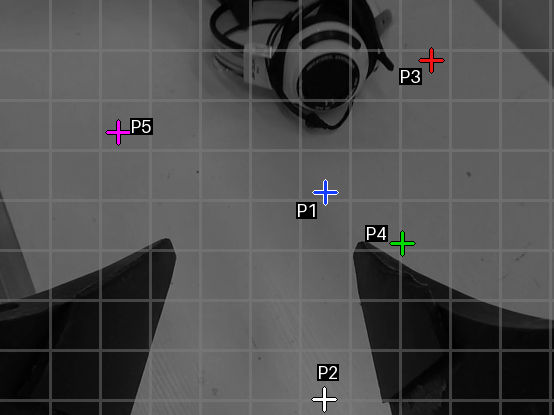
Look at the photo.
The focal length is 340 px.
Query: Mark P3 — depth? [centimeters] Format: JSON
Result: {"answer_cm": 47.8}
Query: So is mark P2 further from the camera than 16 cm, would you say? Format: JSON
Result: {"answer": true}
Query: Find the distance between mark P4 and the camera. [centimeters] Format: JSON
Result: {"answer_cm": 37.3}
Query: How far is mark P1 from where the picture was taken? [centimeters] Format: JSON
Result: {"answer_cm": 38.5}
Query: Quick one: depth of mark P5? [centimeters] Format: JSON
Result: {"answer_cm": 38.1}
